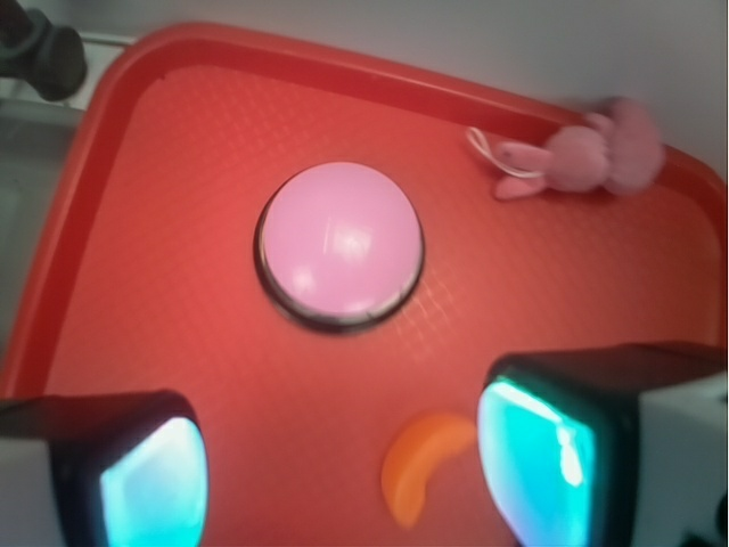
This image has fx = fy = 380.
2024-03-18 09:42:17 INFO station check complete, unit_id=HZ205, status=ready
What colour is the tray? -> Red
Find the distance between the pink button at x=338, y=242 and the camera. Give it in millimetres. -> 167
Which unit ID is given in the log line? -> The unit ID is HZ205.
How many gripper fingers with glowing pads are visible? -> Two
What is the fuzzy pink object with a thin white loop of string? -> It is a small plush toy.
